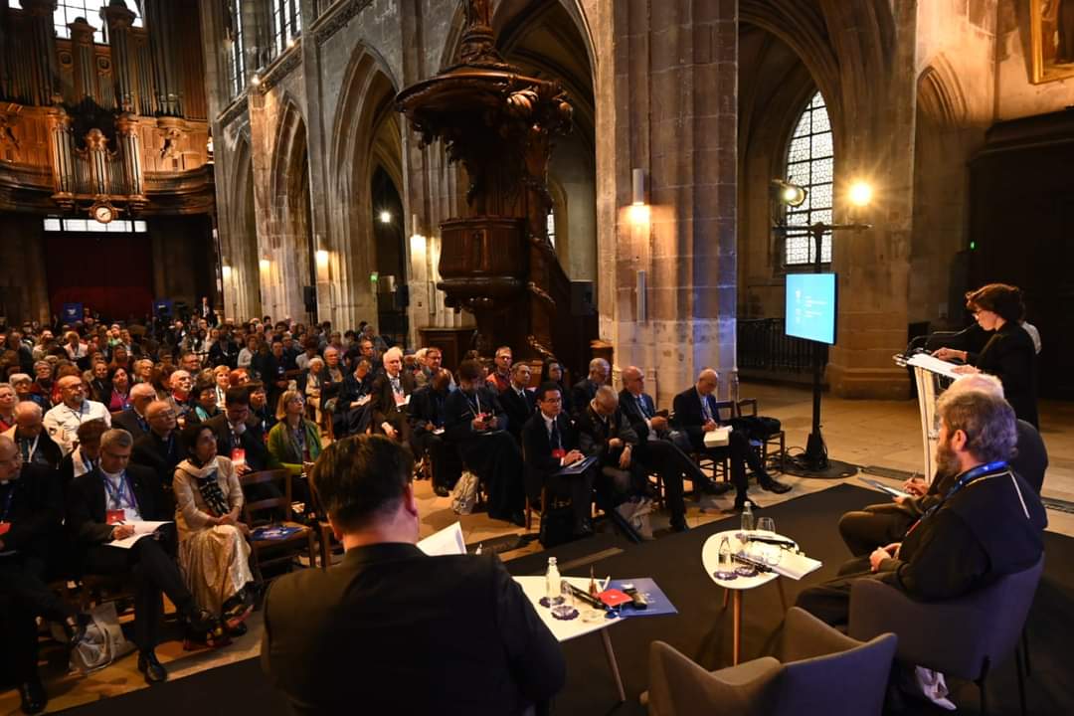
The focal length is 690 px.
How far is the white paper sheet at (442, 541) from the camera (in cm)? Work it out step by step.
Edges: (417, 543), (465, 543)
True span ≈ 19.7 cm
Span in the image = 465 - 417 = 48 px
Distance = focal length · true span / span in the image = 690 · 19.7 / 48 = 283.2 cm
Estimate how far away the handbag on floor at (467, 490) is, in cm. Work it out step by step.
Edges: (475, 475), (456, 513)
True span ≈ 36.4 cm
Span in the image = √((475 - 456)² + (513 - 475)²) = 42 px
Distance = focal length · true span / span in the image = 690 · 36.4 / 42 = 598.0 cm
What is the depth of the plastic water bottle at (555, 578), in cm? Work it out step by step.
Edges: (550, 556), (556, 604)
True span ≈ 20.7 cm
Span in the image = √((556 - 550)² + (604 - 556)²) = 48 px
Distance = focal length · true span / span in the image = 690 · 20.7 / 48 = 297.6 cm
